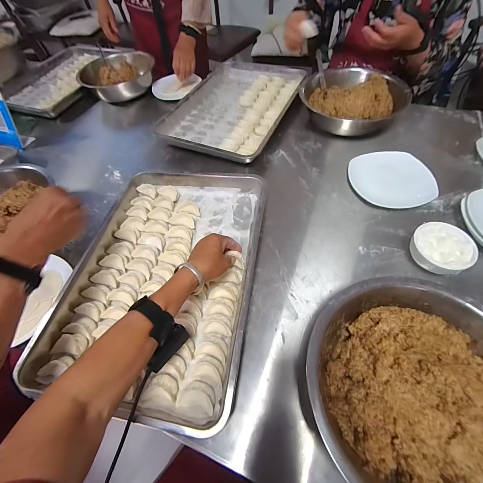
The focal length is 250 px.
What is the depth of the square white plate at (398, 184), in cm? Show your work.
Edge pixels: (348, 181), (436, 181)
Actual span ≈ 20.8 cm
Span in the image = 436 − 348 = 88 px
Depth = focal length × actual span / span in the image = 250 × 20.8 / 88 = 59.1 cm
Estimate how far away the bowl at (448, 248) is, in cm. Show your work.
Edge pixels: (409, 249), (478, 249)
Actual span ≈ 13.0 cm
Span in the image = 478 − 409 = 69 px
Depth = focal length × actual span / span in the image = 250 × 13.0 / 69 = 47.1 cm
